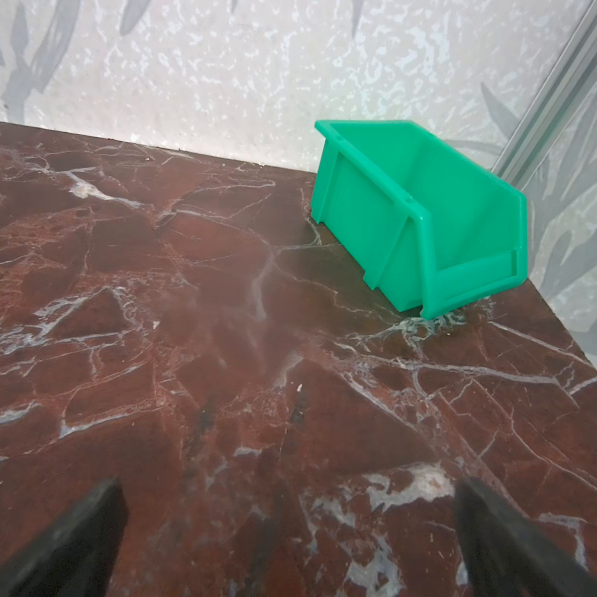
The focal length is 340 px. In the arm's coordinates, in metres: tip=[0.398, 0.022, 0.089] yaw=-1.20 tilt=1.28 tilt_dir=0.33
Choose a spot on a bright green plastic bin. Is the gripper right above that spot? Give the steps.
Bright green plastic bin: pixel (428, 220)
Spot straight below the gripper: (255, 561)
Offset right in the image ≈ 0.099 m
Offset up in the image ≈ 0.162 m
Image right, in the arm's axes = (cos(yaw), sin(yaw)) = (cos(-1.20), sin(-1.20)) = (0.362, -0.932)
Image up, in the arm's axes = (-sin(yaw), cos(yaw)) = (0.932, 0.362)
Move = offset right · image right + offset up · image up = 0.099 · (0.362, -0.932) + 0.162 · (0.932, 0.362) = (0.187, -0.034) m
New position = tip + move = (0.398, 0.022) + (0.187, -0.034) = (0.585, -0.012) m
Length of the move = √(0.187² + (-0.034)²) = 0.190 m
Lined up (within 0.02 m)? 0.190 ≥ 0.02, so no
